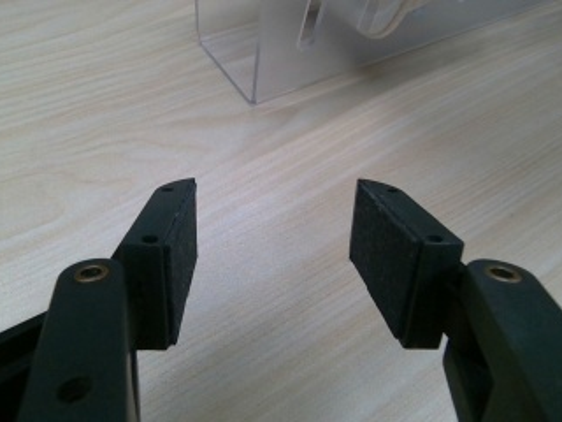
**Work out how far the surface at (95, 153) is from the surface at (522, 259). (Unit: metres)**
0.199 m

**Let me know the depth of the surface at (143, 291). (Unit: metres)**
0.077 m

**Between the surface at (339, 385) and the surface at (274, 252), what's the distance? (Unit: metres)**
0.055 m

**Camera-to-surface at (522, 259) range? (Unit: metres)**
0.176 m

